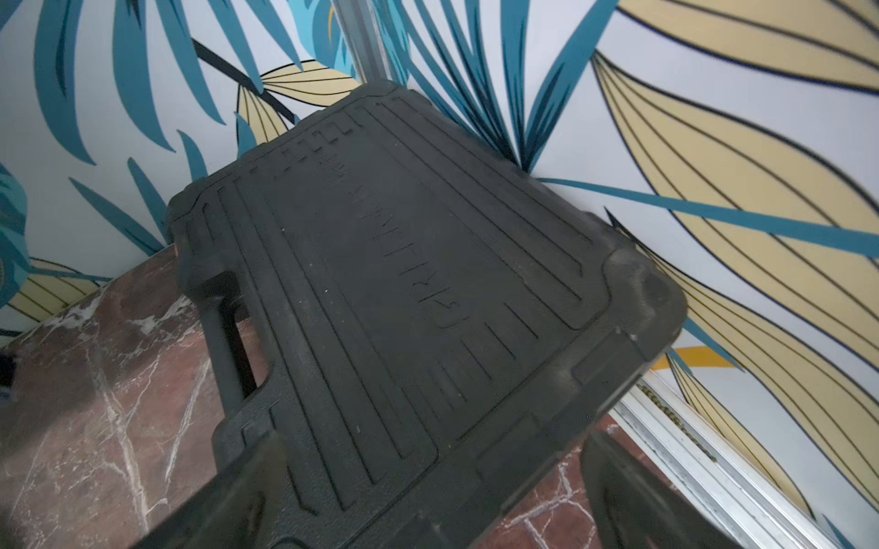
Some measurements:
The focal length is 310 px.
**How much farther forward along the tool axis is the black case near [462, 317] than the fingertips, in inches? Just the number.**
3.8

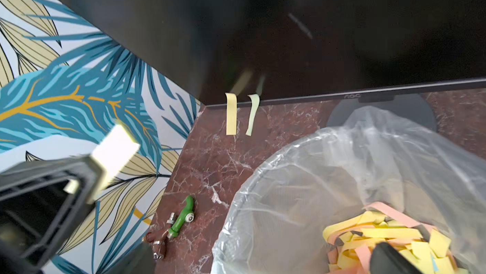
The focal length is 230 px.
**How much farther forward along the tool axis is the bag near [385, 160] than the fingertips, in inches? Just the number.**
4.0

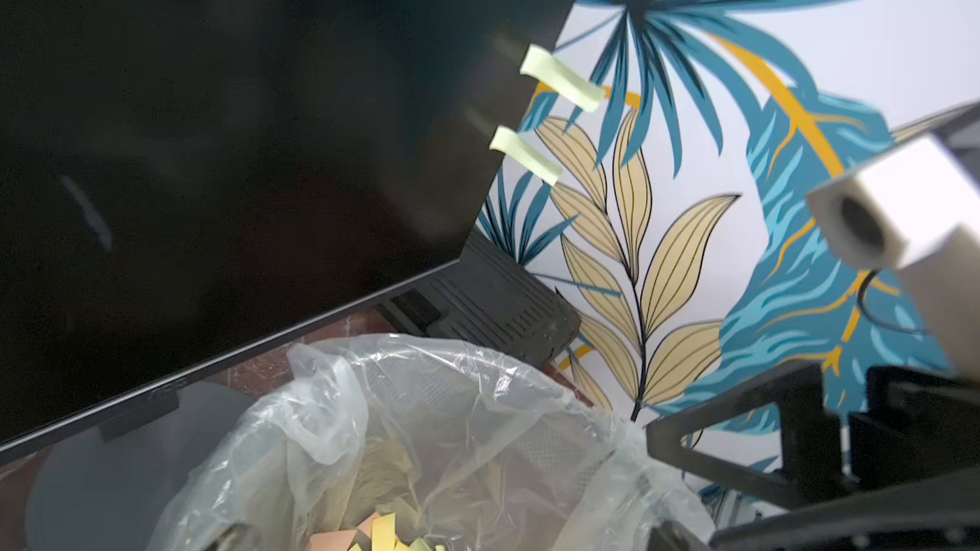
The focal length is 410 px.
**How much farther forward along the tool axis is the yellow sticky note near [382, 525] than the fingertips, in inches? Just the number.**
6.5

